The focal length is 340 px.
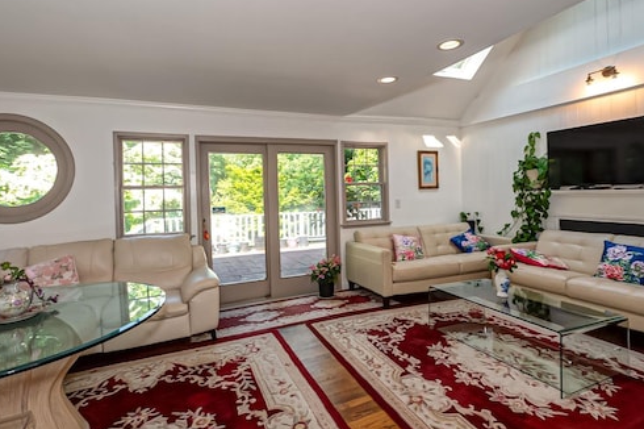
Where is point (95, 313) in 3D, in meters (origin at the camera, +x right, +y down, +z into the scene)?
(-1.29, 0.56, 1.92)

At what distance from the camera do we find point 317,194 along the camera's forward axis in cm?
471

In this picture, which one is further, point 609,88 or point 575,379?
point 609,88

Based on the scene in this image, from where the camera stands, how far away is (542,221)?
14.9 feet

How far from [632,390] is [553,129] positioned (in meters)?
3.08

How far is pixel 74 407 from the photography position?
206cm

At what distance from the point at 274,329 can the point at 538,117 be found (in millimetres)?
4197

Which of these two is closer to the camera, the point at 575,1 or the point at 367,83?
the point at 575,1

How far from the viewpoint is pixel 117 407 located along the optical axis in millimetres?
2231

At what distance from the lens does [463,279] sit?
435 centimetres

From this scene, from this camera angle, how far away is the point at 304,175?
4.61 metres

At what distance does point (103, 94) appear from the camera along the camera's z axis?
3287 mm

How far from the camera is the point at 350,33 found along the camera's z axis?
2157 millimetres

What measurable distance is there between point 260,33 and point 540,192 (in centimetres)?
398

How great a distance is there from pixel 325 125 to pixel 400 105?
113 cm

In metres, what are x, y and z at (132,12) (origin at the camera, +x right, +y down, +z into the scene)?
(-1.06, -1.13, 1.80)

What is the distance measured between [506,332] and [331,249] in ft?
7.39

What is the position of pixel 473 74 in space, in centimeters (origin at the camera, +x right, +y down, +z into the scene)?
(207, -193, 467)

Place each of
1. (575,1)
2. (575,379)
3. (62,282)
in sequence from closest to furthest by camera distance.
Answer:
(575,1)
(575,379)
(62,282)

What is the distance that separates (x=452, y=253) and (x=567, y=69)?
2619 mm

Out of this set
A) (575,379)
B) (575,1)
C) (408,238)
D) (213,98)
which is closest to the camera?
(575,1)

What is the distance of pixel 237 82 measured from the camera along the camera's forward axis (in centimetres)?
306
